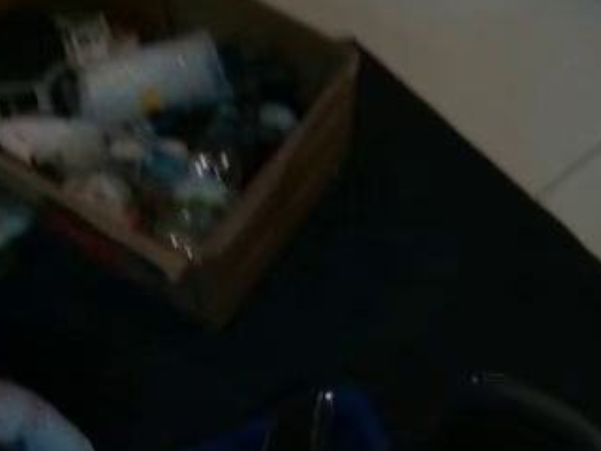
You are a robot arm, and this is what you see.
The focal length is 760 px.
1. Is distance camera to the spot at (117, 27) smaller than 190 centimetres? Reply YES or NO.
YES.
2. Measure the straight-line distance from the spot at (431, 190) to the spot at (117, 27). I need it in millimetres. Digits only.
380
